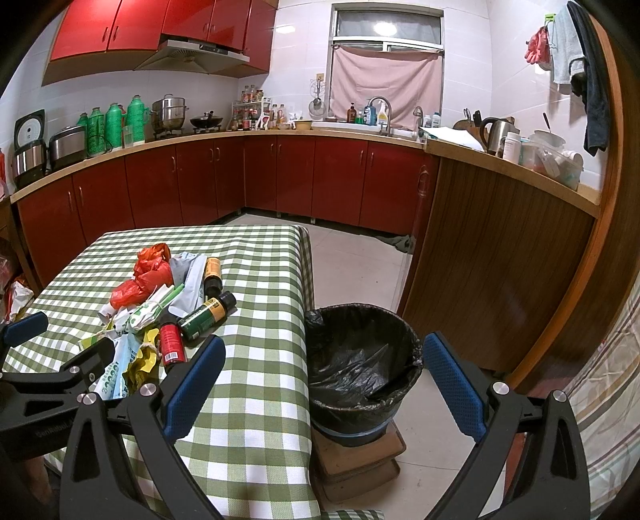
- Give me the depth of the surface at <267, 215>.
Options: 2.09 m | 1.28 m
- 2.09 m
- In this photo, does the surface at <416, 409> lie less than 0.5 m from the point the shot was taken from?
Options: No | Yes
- No
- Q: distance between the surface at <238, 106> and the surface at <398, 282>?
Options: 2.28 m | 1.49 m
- 2.28 m
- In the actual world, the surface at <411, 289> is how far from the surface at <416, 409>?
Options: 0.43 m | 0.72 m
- 0.43 m
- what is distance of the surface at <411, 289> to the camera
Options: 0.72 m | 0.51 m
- 0.72 m
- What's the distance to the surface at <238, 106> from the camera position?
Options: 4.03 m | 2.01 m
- 2.01 m
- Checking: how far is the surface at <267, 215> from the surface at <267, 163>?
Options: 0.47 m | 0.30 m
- 0.47 m
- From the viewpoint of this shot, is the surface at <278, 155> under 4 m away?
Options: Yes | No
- Yes
